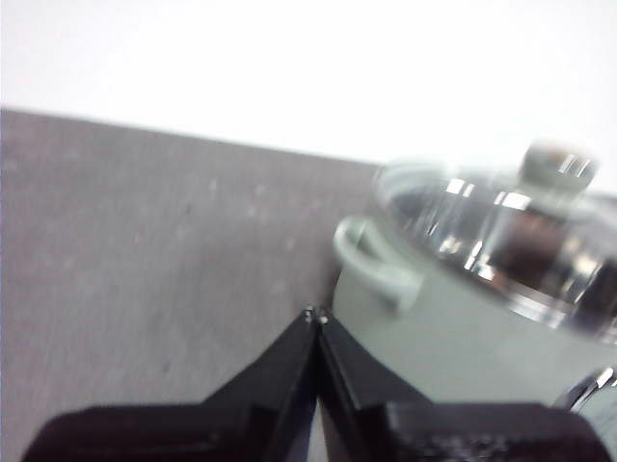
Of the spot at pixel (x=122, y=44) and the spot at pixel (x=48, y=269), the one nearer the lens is the spot at pixel (x=48, y=269).
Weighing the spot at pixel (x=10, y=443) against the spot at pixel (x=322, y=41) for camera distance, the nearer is the spot at pixel (x=10, y=443).
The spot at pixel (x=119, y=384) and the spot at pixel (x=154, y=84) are 552 millimetres apart.
